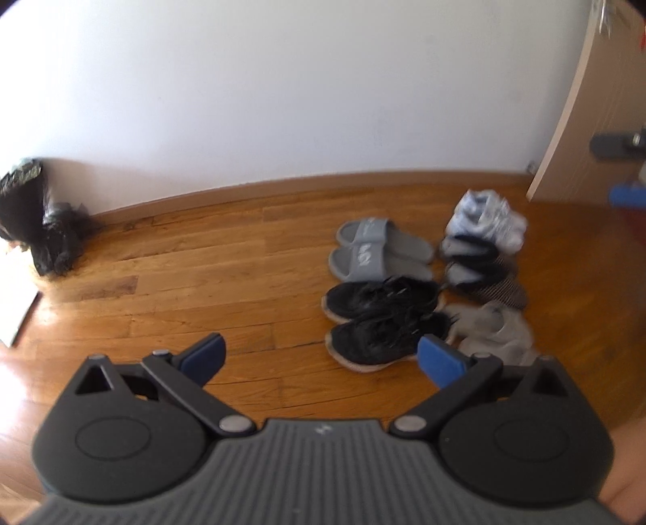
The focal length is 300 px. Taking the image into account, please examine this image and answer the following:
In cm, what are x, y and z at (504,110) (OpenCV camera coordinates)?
(56.2, -49.6, 71.7)

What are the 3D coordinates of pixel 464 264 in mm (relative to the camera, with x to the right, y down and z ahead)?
(330, -6, 662)

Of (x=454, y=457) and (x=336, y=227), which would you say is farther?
(x=336, y=227)

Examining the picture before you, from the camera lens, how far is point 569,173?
0.775 metres

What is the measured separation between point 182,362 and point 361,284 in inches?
21.36

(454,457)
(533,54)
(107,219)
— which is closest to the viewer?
(454,457)

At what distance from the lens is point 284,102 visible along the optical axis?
65.3 cm

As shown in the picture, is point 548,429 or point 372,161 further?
point 372,161

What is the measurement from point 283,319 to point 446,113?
71.6 cm

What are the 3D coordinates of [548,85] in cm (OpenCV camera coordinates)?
(72.6, -59.7, 62.1)

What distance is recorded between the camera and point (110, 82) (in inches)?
18.50

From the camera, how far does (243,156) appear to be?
2.475 feet

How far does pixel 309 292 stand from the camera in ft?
2.157

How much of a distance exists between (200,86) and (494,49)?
78.0 centimetres

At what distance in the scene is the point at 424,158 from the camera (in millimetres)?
855

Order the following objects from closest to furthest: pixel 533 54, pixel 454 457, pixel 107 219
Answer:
pixel 454 457
pixel 533 54
pixel 107 219

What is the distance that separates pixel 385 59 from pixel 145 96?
600 millimetres

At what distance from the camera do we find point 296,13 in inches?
18.32

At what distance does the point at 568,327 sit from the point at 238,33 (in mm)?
1077

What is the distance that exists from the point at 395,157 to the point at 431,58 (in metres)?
0.332

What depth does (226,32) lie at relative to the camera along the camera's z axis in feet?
1.544

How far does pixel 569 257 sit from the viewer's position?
2.342 feet

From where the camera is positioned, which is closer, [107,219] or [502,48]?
[502,48]
